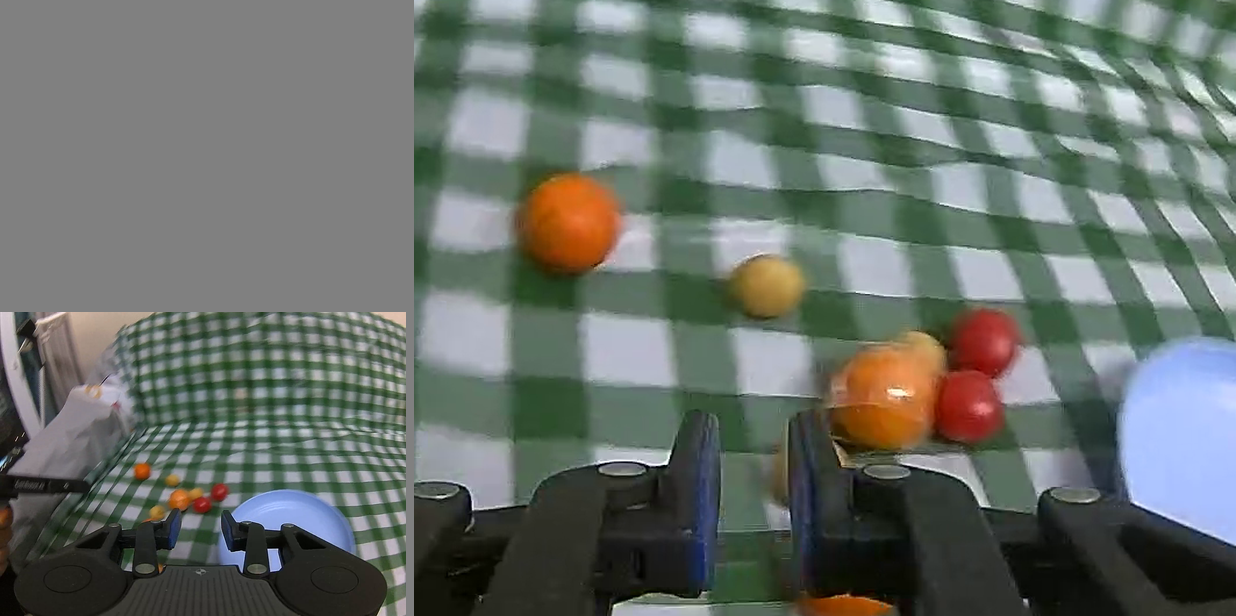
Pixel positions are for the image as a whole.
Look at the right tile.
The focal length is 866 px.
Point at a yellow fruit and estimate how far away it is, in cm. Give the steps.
Position in the image: (767, 286)
Edges: (728, 286), (806, 286)
Apparent span = 806 - 728 = 78 px
Physical span ≈ 3.3 cm
Depth = focal length * physical span / apparent span = 866 * 3.3 / 78 = 36.6 cm
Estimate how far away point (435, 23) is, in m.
0.435
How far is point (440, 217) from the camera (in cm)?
33.6
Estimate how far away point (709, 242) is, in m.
0.383
